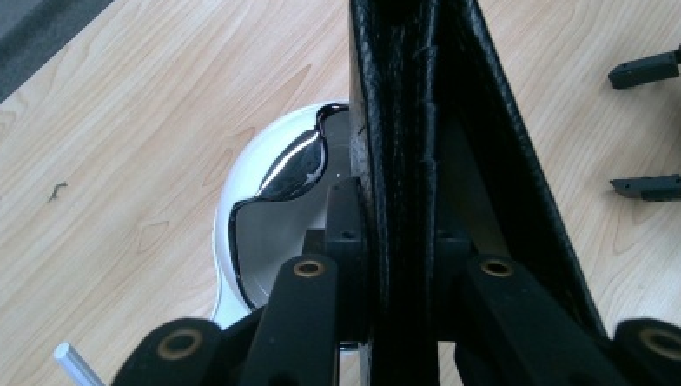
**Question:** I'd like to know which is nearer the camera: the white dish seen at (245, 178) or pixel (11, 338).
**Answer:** The white dish seen at (245, 178).

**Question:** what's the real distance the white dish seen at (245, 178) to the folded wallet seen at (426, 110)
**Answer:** Around 11.6cm.

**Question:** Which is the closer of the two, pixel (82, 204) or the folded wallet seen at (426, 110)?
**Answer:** The folded wallet seen at (426, 110).

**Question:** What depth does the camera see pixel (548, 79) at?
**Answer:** Around 30.4cm.

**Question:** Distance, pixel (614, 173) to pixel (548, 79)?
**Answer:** Around 8.9cm.

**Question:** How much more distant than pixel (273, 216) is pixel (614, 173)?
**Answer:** Around 10.9cm.

